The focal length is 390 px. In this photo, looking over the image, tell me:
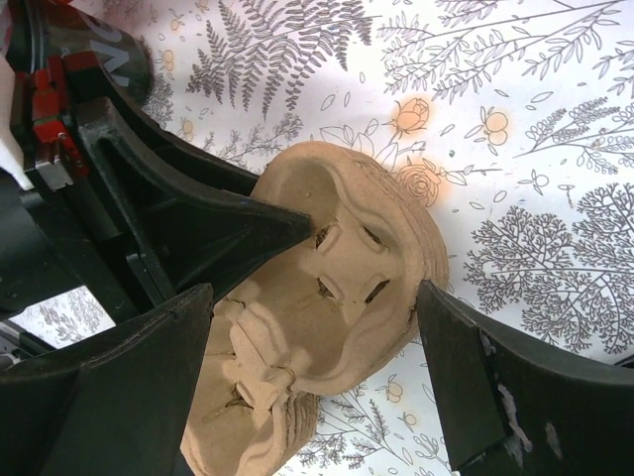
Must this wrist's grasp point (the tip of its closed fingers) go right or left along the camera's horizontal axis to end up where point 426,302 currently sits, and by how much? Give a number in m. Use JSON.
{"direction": "right", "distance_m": 0.039}

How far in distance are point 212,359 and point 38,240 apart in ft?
0.482

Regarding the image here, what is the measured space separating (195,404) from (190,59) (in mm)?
254

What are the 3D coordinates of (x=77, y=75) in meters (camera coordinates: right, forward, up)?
(-0.088, 0.142, 0.061)

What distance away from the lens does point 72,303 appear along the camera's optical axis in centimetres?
44.3

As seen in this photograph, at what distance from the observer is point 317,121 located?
0.815 ft

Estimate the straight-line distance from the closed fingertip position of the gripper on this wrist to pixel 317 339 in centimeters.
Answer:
7.1

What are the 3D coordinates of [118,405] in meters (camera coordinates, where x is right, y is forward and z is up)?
(-0.041, 0.079, -0.034)

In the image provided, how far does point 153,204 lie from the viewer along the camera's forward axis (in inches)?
5.63

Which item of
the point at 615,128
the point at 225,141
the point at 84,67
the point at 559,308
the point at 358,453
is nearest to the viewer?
the point at 84,67

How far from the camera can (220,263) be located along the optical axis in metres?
0.185

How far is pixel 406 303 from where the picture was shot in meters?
0.153

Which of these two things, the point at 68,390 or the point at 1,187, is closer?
the point at 68,390

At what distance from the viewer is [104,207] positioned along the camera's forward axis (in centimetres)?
14.0

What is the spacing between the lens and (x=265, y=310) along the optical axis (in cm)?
20.8

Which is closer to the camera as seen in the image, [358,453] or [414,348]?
[414,348]

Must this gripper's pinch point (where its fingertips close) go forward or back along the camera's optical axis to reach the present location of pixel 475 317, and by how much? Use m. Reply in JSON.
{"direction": "back", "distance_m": 0.045}

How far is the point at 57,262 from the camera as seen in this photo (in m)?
0.140

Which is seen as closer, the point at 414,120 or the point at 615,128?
the point at 615,128

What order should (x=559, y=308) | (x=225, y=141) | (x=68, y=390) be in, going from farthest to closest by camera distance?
(x=225, y=141) → (x=559, y=308) → (x=68, y=390)

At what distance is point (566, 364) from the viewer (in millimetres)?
73

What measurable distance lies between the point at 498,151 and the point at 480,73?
4.0 centimetres

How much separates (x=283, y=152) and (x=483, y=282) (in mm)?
126

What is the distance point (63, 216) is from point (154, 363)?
0.199 ft

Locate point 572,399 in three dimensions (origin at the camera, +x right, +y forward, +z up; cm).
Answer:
(3.8, 5.8, -2.3)

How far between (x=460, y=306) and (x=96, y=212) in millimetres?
128

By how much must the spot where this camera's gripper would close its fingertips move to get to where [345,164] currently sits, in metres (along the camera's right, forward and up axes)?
(0.013, 0.019, 0.053)
